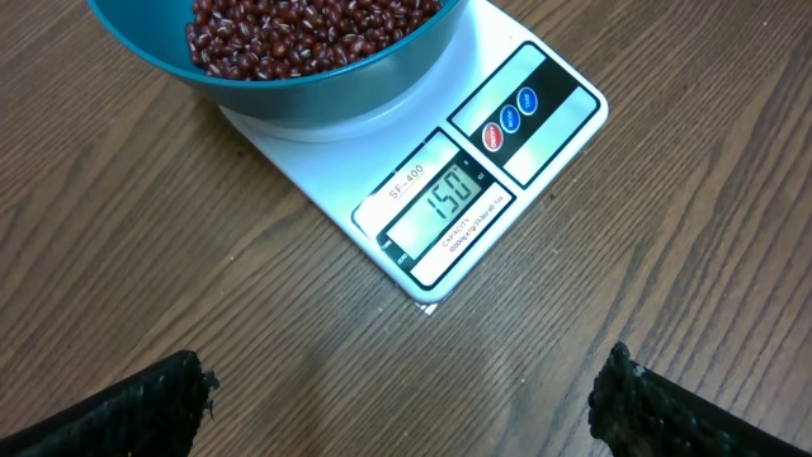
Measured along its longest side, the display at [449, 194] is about 5.1cm.
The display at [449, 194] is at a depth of 21.3cm.
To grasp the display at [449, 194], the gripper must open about 2.1cm.
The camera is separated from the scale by 21.4cm.
